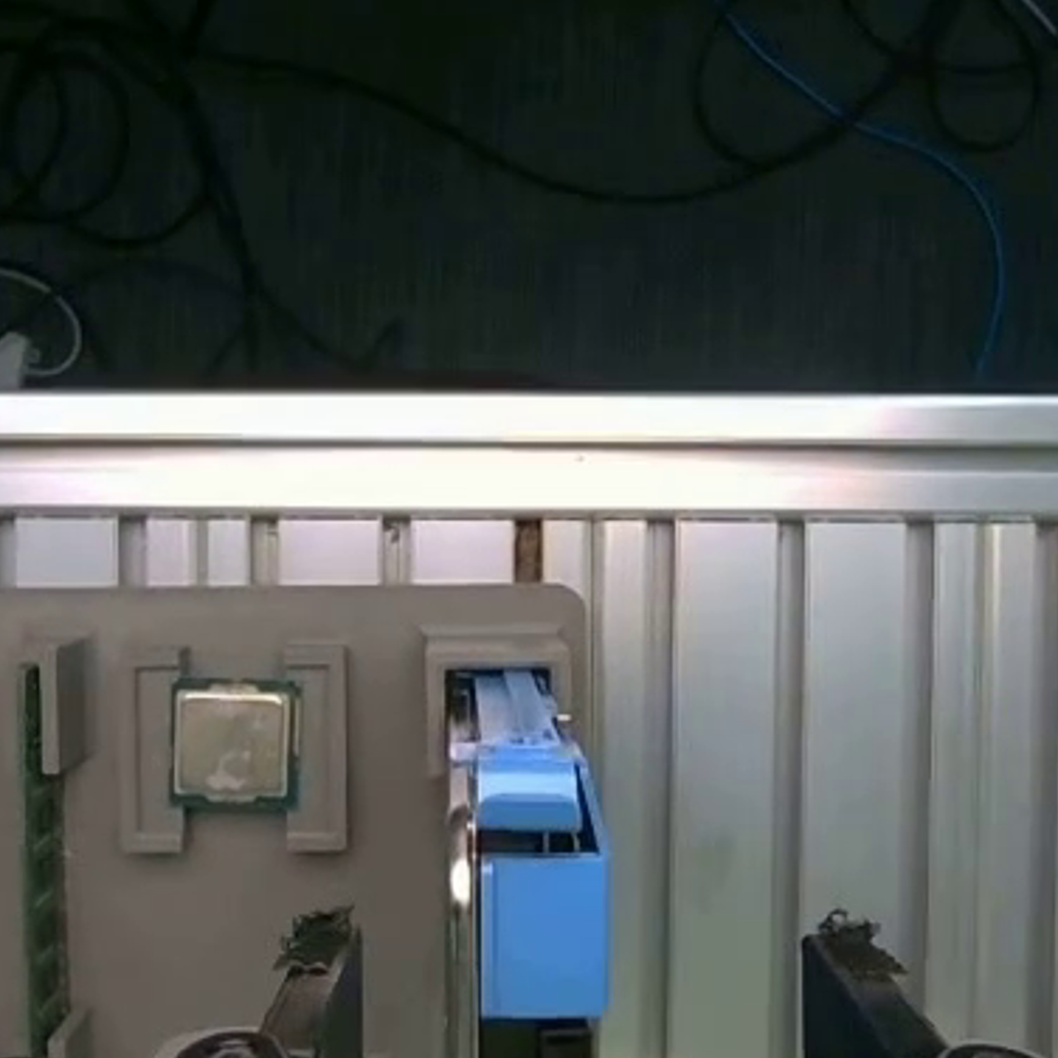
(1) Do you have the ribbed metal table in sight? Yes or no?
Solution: yes
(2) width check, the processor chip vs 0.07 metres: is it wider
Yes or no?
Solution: no
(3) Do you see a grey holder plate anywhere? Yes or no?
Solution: yes
